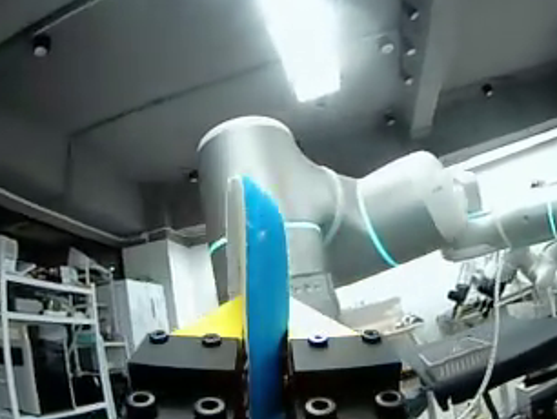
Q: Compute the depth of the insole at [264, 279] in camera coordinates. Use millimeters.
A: The camera is separated from the insole at [264, 279] by 96 millimeters.
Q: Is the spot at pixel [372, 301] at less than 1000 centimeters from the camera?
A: Yes.
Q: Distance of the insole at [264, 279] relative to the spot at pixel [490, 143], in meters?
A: The distance separating the spot at pixel [490, 143] and the insole at [264, 279] is roughly 5.105 meters.
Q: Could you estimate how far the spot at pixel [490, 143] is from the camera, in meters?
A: In camera coordinates, the spot at pixel [490, 143] has a depth of 4.341 meters.
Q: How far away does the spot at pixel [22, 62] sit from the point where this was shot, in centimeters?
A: From the viewpoint of this photo, the spot at pixel [22, 62] is 264.4 centimeters away.
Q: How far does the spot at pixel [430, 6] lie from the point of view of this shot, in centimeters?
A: Looking through the camera, the spot at pixel [430, 6] is about 247.3 centimeters away.
